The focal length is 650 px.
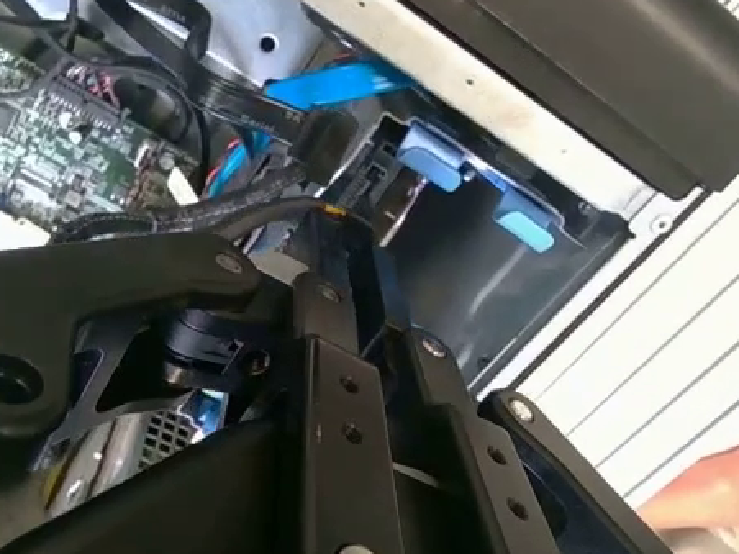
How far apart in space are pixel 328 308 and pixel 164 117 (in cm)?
20.9

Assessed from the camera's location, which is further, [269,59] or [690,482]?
[690,482]

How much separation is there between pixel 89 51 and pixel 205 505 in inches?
9.71

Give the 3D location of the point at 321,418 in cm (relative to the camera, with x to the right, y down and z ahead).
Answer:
(-0.6, 1.8, 8.4)

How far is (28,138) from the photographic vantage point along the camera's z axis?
0.924 ft

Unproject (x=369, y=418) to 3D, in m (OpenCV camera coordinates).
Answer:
(0.000, 0.020, 0.090)

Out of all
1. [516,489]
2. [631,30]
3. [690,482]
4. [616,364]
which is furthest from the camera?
[690,482]

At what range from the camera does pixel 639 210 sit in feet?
0.53

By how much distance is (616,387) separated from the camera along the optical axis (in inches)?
16.18

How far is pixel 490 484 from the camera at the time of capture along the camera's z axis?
0.09 m

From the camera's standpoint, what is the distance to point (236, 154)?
22.9 cm

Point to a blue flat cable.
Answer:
[336, 81]

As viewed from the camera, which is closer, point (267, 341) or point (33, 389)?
point (33, 389)

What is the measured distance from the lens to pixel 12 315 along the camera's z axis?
0.07m

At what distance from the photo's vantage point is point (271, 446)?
0.282ft

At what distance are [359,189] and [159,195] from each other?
6.36 inches

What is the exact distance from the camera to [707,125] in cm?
15.1

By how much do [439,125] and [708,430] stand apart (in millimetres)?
375
